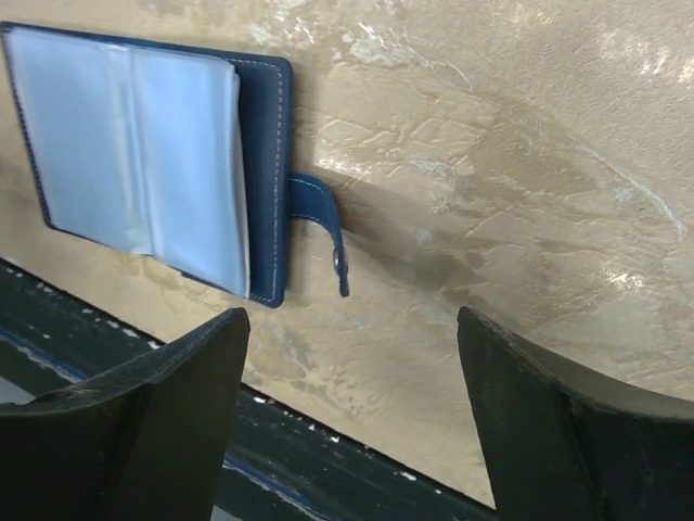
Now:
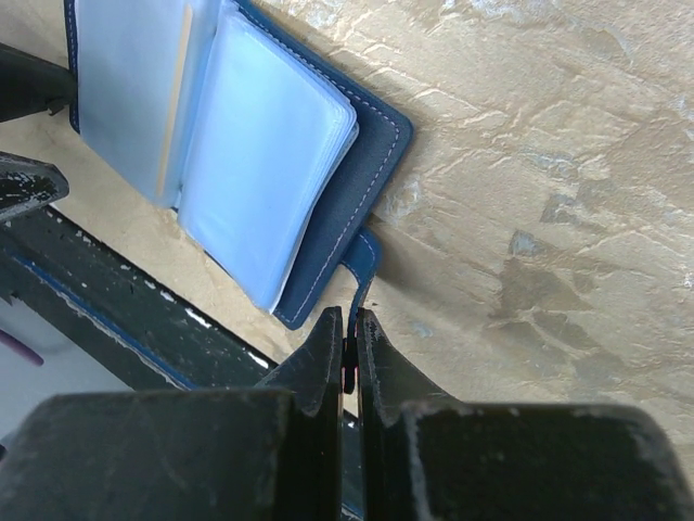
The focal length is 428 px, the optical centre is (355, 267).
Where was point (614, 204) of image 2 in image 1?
[483, 192]
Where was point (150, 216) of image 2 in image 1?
[109, 258]
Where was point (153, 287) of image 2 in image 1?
[116, 325]
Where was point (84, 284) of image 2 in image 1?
[46, 336]
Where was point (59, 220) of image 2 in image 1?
[19, 275]
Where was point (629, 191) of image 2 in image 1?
[491, 181]
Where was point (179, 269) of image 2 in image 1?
[140, 304]
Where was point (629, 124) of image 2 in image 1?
[479, 130]
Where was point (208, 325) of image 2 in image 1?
hidden
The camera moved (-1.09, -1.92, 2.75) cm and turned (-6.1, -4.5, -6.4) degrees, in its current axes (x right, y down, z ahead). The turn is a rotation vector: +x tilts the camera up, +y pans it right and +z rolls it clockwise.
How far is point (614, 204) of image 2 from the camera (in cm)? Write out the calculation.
Match in image 1: (483, 192)
Lens distortion: small
With the camera's turn undone = (483, 192) rotated by (6.1, 4.5, 6.4) degrees = (535, 159)
Shift in x = 535 − 614 = -79 px
Pixels from centre = 535 − 355 = 180 px
Depth = (focal length × move right − pixels from centre × move ahead) / shift = (428 × (-1.09) − 180 × 2.75) / (-79) = (-466.52 − 495) / (-79) = -961.52 / (-79) = 12.2 cm
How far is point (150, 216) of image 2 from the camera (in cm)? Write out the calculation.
Match in image 1: (109, 258)
Lens distortion: small
With the camera's turn undone = (109, 258) rotated by (6.1, 4.5, 6.4) degrees = (154, 189)
Shift in y = 189 − 216 = -27 px
Pixels from centre = 189 − 267 = -78 px
Depth = (focal length × move down − pixels from centre × move ahead) / shift = (428 × (-1.92) − (-78) × 2.75) / (-27) = (-821.76 − (-214.5)) / (-27) = -607.26 / (-27) = 22.5 cm
